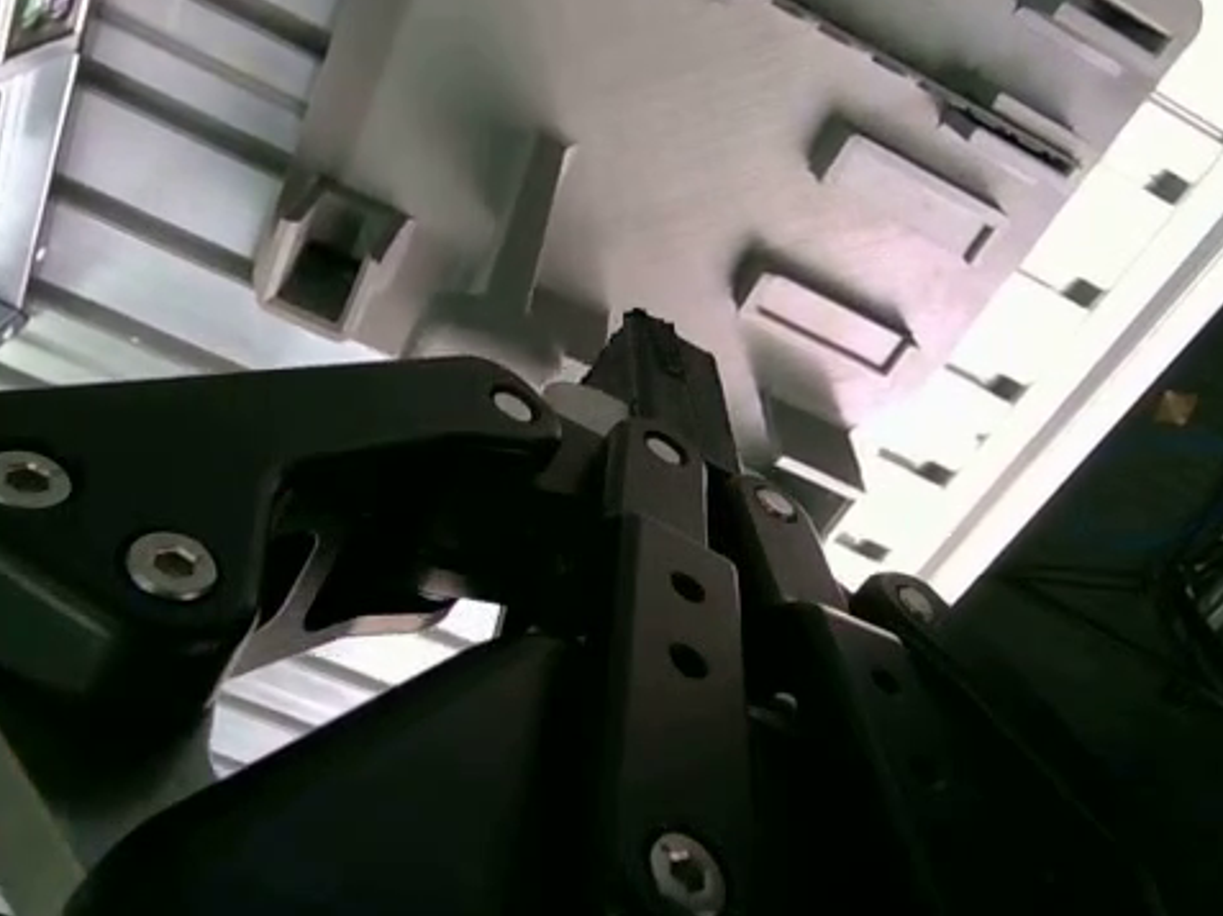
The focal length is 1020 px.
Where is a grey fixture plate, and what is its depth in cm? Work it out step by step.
Pixel: (511, 14)
Edge pixels: (344, 2), (1057, 204)
Span in the image = √((1057 - 344)² + (204 - 2)²) = 741 px
Physical span ≈ 21.9 cm
Depth = focal length · physical span / span in the image = 1020 · 21.9 / 741 = 30.1 cm
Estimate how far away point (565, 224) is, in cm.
31.7
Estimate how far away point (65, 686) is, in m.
0.07
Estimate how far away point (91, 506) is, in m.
0.08
